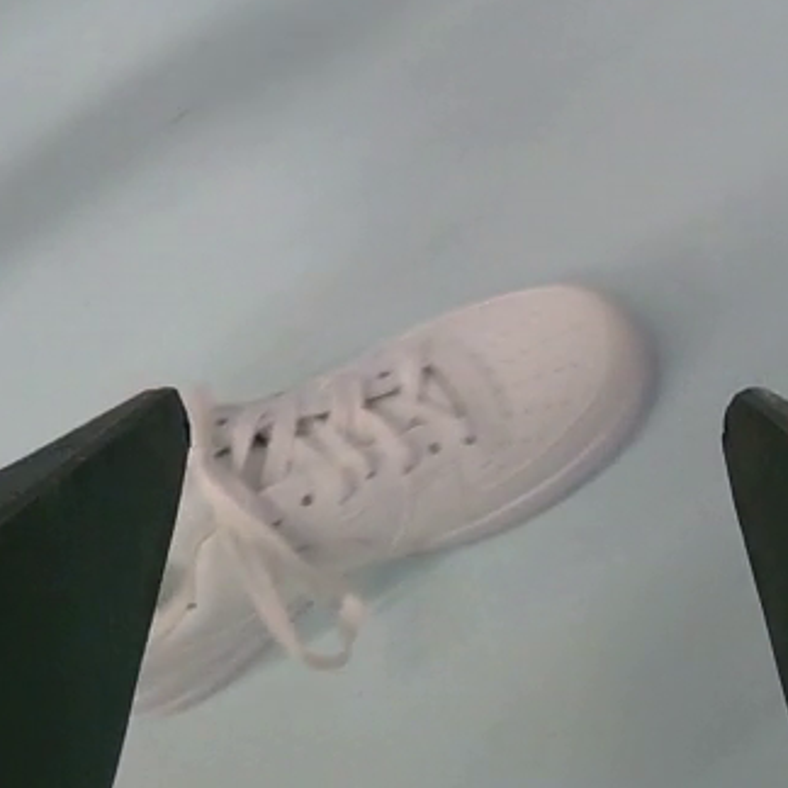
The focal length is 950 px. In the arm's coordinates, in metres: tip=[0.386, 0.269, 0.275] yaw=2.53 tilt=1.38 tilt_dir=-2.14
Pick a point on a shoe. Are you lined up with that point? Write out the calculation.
Shoe: at (426, 448)
Spot straight below the gripper: (608, 641)
Gap right in the image: about -0.056 m
Gap up in the image: about 0.059 m
Image right, in the arm's axes = (cos(yaw), sin(yaw)) = (cos(2.53), sin(2.53)) = (-0.819, 0.574)
Image up, in the arm's axes = (-sin(yaw), cos(yaw)) = (-0.574, -0.819)
Move = gap right * image right + gap up * image up = -0.056 * (-0.819, 0.574) + 0.059 * (-0.574, -0.819) = (0.012, -0.080) m
New position = tip + move = (0.386, 0.269) + (0.012, -0.080) = (0.398, 0.189) m
Length of the move = sqrt(0.012^2 + (-0.080)^2) = 0.081 m
Lined up (within 0.02 m)? 0.081 >= 0.02, so no
